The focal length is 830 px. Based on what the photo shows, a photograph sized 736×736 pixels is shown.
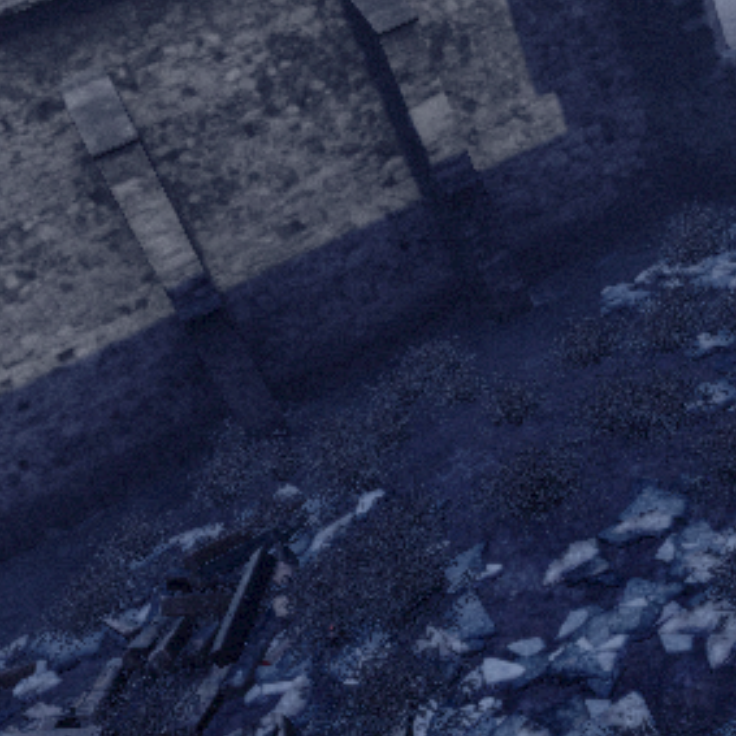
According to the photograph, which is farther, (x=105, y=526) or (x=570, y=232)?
(x=570, y=232)

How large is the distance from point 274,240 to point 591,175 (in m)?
5.65

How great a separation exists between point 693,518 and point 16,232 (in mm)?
10277

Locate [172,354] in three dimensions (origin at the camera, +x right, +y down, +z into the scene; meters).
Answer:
(-2.93, -0.23, 13.44)

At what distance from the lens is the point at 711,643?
5157 mm

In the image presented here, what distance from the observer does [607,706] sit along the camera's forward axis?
5.18 meters

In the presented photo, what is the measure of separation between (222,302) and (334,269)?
73.6 inches

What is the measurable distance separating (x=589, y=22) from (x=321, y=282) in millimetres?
6396

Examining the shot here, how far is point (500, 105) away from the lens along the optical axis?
13.7 m

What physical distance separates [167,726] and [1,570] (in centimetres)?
750

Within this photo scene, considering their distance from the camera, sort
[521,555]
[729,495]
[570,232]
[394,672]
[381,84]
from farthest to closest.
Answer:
[570,232], [381,84], [521,555], [729,495], [394,672]

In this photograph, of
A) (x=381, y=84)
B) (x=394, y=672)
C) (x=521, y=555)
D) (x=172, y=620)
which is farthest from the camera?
(x=381, y=84)

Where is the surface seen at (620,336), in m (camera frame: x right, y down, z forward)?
(3.07, -0.38, 9.70)

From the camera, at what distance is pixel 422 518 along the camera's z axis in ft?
27.1

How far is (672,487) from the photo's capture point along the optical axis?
22.6ft

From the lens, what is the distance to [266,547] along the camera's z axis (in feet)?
29.8

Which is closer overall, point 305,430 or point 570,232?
point 305,430

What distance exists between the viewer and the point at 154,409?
13561 mm

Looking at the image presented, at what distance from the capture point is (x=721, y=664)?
502 centimetres

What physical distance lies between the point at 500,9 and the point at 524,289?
4.69 metres

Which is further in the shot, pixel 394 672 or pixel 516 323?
pixel 516 323

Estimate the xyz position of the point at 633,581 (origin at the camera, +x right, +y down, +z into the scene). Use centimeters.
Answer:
(201, 159, 608)

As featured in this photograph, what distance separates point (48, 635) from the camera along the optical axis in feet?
33.1
